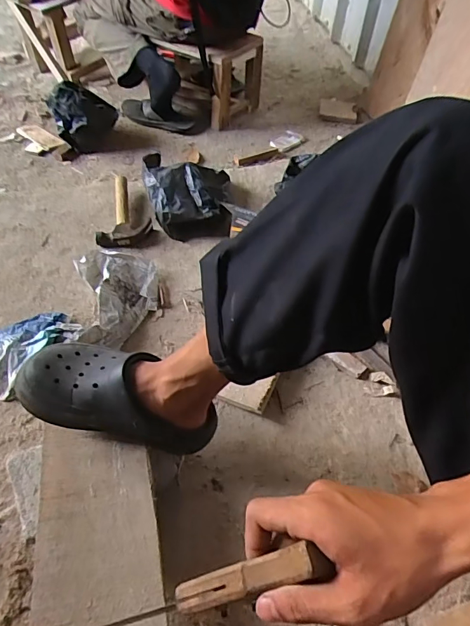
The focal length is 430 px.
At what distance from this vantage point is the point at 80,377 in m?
0.569

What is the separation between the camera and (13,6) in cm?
135.0

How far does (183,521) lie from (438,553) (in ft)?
1.448

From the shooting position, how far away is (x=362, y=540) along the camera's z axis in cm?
24.4

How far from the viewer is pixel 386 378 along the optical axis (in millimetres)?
760

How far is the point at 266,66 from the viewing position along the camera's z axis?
1.636 meters

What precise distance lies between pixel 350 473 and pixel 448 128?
54.7 cm

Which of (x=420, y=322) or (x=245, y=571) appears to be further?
(x=420, y=322)

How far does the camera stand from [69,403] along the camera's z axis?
0.557 m

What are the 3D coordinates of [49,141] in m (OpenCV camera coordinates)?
(-0.539, -0.498, 1.248)

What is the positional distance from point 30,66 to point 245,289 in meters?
1.588

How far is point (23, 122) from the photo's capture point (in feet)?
4.387

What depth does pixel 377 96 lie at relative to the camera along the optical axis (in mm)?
1374

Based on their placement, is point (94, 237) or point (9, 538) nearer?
point (9, 538)

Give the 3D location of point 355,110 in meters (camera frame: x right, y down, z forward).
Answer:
(0.407, -0.681, 1.449)

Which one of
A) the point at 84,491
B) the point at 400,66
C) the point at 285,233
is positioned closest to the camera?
the point at 285,233

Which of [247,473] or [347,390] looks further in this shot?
[347,390]

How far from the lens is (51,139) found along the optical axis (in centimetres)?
125.2

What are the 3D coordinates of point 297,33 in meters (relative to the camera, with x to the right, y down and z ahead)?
(0.281, -1.255, 1.930)

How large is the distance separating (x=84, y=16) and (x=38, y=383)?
1.194 meters

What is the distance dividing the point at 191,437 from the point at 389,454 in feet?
1.065

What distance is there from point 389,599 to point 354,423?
50.0 cm

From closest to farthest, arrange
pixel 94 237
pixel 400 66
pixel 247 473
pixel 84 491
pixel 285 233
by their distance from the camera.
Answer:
pixel 285 233 → pixel 84 491 → pixel 247 473 → pixel 94 237 → pixel 400 66
